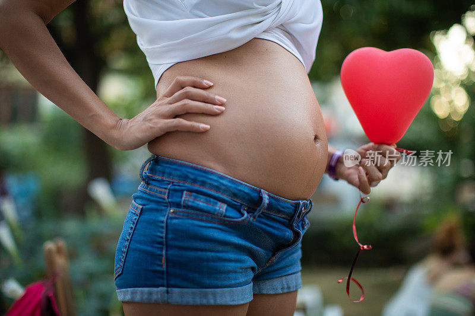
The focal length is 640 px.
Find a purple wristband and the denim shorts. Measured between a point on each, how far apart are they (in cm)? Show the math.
Purple wristband: pixel (333, 163), depth ~ 129.7 cm
Denim shorts: pixel (206, 238), depth ~ 98.7 cm
Offset across the image ~ 26.8 cm
Depth offset = 129.7 - 98.7 = 31.0 cm
Total distance = sqrt(offset across the image**2 + depth offset**2) = sqrt(26.8**2 + 31.0**2) = 41.0 cm
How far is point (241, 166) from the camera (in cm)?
101.3
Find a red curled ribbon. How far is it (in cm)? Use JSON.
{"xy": [361, 246], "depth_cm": 118.9}
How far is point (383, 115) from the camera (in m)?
1.227
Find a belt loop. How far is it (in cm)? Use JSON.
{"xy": [262, 204], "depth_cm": 100.8}
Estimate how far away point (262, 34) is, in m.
1.080
